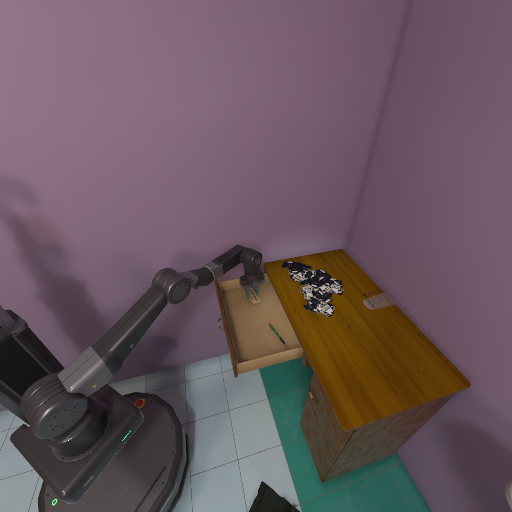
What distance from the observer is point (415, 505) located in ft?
3.69

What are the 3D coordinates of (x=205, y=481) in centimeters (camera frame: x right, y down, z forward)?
(-24.0, 107.2, 119.3)

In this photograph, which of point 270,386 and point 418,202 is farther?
point 270,386

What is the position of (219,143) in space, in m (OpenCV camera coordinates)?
(-0.134, -0.412, 0.920)

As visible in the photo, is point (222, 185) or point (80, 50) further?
point (222, 185)

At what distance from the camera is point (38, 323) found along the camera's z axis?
1.16 m

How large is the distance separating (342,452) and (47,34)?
5.180 feet

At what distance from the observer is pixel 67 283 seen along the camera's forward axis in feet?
3.55

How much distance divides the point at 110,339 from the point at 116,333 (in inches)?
0.86

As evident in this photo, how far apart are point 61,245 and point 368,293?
4.254 feet

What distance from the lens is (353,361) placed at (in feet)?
2.88

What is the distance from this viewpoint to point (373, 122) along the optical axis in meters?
1.03

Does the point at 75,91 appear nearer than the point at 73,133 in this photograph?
Yes

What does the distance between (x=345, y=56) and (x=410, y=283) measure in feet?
2.86

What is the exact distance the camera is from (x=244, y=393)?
4.964ft

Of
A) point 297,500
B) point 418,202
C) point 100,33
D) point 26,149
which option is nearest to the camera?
point 100,33

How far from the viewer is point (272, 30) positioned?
77.2 centimetres

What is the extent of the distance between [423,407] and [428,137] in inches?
35.93

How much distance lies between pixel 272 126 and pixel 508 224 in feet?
2.54

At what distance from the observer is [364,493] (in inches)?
45.60

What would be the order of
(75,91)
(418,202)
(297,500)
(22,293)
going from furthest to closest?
1. (297,500)
2. (22,293)
3. (418,202)
4. (75,91)

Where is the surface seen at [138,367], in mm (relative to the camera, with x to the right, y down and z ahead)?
(-723, 686, 1545)

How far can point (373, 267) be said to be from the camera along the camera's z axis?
1.22m
